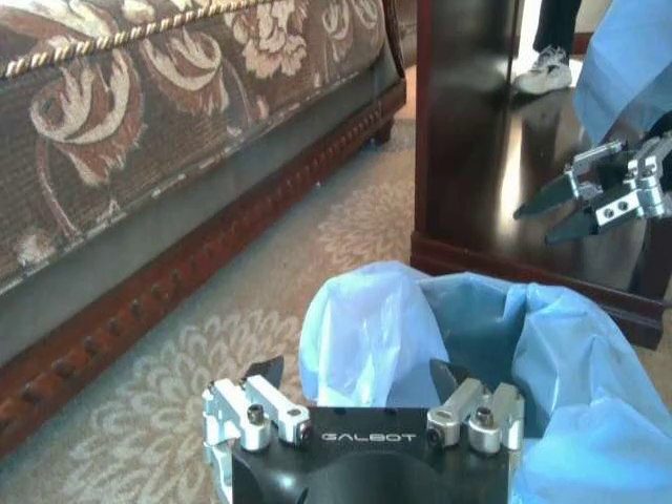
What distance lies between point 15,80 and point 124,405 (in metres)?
0.42

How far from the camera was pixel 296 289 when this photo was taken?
790 millimetres

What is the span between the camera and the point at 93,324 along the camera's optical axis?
53.4 cm

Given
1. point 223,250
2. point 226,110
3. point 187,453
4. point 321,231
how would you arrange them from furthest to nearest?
point 321,231, point 223,250, point 226,110, point 187,453

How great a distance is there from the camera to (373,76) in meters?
1.18

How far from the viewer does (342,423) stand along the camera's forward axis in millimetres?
128

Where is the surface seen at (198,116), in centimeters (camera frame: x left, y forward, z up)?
(22.9, 55.0, 16.7)

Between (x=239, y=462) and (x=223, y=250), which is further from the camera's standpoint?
(x=223, y=250)

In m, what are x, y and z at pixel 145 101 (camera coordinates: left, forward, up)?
(0.278, 0.483, 0.163)

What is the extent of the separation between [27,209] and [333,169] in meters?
0.76

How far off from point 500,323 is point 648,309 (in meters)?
0.47

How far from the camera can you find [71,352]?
50.9 cm

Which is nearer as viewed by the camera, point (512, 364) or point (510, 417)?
point (510, 417)

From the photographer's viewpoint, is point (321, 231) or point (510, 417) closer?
point (510, 417)

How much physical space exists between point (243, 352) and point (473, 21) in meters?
0.78

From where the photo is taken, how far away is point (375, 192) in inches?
43.20

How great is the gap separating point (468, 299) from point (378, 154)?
41.61 inches

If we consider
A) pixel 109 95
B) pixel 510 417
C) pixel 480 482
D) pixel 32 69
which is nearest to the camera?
pixel 480 482

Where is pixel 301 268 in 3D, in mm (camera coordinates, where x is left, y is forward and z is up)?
(96, 846, -25)

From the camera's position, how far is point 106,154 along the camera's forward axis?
0.45 metres

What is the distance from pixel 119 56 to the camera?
1.504 ft

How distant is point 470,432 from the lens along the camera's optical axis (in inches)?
4.70

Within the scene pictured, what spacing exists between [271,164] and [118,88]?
1.296ft
